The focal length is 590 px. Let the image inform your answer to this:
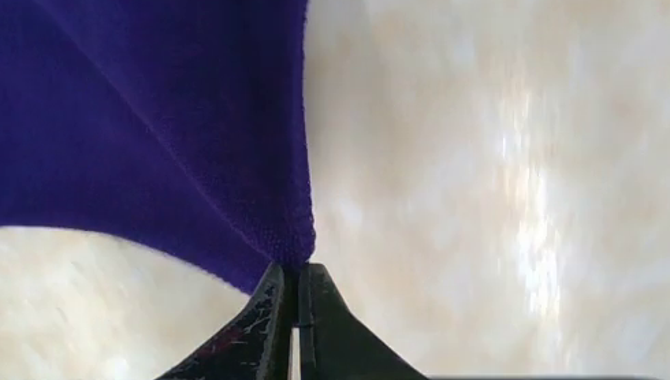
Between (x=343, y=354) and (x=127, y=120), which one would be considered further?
(x=127, y=120)

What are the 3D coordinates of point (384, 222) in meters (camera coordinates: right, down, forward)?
(0.023, 0.015, 0.276)

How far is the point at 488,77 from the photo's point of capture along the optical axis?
0.261m

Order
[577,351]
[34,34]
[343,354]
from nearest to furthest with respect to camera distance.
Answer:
[343,354], [34,34], [577,351]

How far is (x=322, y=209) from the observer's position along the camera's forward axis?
0.277 meters

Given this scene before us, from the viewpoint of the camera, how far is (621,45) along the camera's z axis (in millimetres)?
254

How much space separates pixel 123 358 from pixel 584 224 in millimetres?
234

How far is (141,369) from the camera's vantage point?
0.300 metres

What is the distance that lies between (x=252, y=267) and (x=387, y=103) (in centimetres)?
9.8

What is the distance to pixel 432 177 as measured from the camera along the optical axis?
0.270m

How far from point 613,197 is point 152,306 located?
0.224 m

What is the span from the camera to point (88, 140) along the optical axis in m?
0.261

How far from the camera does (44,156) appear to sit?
0.268 meters

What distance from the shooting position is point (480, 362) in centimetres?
28.3

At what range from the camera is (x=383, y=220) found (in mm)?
276

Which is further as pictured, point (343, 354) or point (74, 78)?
point (74, 78)

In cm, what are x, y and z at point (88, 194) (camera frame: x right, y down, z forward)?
(-11.5, 0.2, 27.1)

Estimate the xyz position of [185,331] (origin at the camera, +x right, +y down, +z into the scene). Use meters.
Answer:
(-0.075, 0.071, 0.294)

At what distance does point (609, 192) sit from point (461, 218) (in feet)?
0.214

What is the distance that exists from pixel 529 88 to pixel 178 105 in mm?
149

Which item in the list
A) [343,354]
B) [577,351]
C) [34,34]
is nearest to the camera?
[343,354]

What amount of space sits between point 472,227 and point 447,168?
0.029m

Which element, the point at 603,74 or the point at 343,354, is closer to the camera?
the point at 343,354
